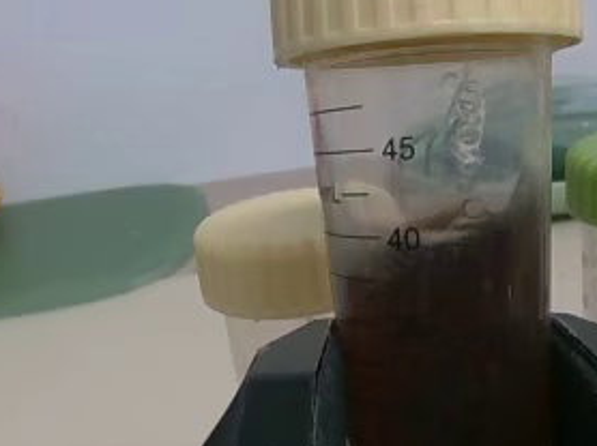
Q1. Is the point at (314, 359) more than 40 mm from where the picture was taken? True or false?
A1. true

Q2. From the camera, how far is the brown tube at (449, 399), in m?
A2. 0.086 m

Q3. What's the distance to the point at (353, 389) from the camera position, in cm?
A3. 9.3 cm

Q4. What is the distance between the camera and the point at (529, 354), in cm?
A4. 8.8 cm

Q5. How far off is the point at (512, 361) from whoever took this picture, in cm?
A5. 8.7 cm

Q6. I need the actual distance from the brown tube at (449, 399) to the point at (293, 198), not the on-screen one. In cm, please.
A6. 7.9 cm

